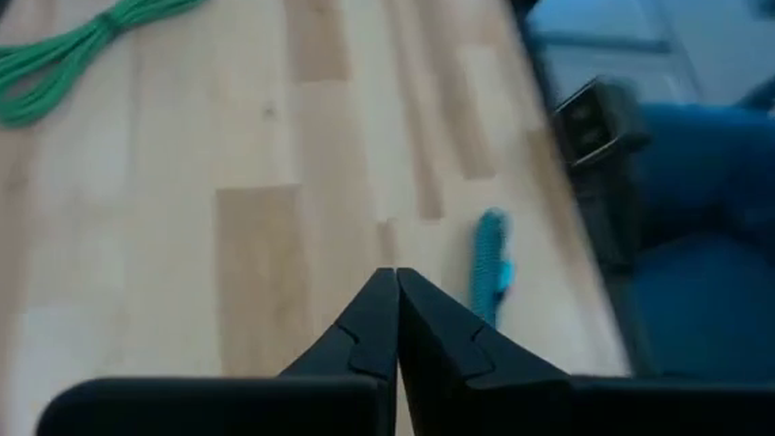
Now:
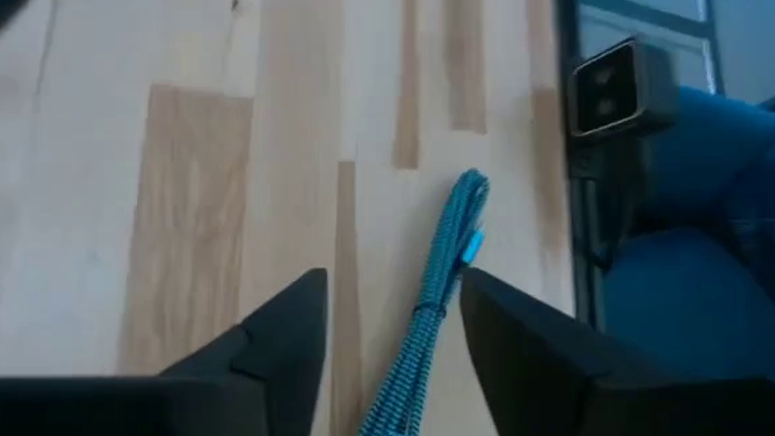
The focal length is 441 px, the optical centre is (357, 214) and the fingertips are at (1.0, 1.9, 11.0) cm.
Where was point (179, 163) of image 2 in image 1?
[248, 249]
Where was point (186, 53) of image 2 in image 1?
[238, 159]
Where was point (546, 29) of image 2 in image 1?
[521, 80]
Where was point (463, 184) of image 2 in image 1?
[486, 221]
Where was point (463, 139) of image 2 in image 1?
[476, 185]
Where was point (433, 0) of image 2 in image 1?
[424, 77]
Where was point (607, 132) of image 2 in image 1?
[597, 157]
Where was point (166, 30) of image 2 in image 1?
[219, 144]
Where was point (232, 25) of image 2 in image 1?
[270, 130]
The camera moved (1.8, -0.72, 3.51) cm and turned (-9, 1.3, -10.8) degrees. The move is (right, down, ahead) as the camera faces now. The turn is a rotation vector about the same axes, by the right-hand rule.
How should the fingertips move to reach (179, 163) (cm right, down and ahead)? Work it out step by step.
Match in image 1: (248, 249)
Lens distortion: small
With the camera's turn undone = (248, 249) rotated by (9, -1.3, 10.8) degrees = (239, 158)
Parallax in x = 239 − 179 = 60 px
Pixels from centre = 239 − 357 = -118 px
Depth = (focal length × move right − pixels from centre × move ahead) ÷ parallax = (441 × 1.8 − (-118) × 3.51) ÷ 60 = (793.8 − (-414.18)) ÷ 60 = 1207.98 ÷ 60 = 20.1 cm
Right of the camera = (x − centre x) × depth ÷ focal length = (179 − 357) × 20.1 ÷ 441 = -8.1 cm
Down from the camera = (y − centre y) × depth ÷ focal length = (163 − 214) × 20.1 ÷ 441 = -2.3 cm
From the fingertips = (right, down, depth) − fingertips = (-8.1, -2.3, 20.1) − (1.0, 1.9, 11.0) = (-9.1, -4.2, 9.1) cm
Would closing now pinch that exact spot? no
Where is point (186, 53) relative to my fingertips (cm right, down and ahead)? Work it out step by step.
Match in image 1: (238, 159)
Lens distortion: small
With the camera's turn undone = (238, 159) rotated by (9, -1.3, 10.8) degrees = (242, 63)
Parallax in x = 242 − 186 = 56 px
Pixels from centre = 242 − 357 = -115 px
Depth = (focal length × move right − pixels from centre × move ahead) ÷ parallax = (441 × 1.8 − (-115) × 3.51) ÷ 56 = (793.8 − (-403.65)) ÷ 56 = 1197.45 ÷ 56 = 21.4 cm
Right of the camera = (x − centre x) × depth ÷ focal length = (186 − 357) × 21.4 ÷ 441 = -8.3 cm
Down from the camera = (y − centre y) × depth ÷ focal length = (53 − 214) × 21.4 ÷ 441 = -7.8 cm
From the fingertips = (right, down, depth) − fingertips = (-8.3, -7.8, 21.4) − (1.0, 1.9, 11.0) = (-9.3, -9.7, 10.4) cm
Would closing now pinch that exact spot? no
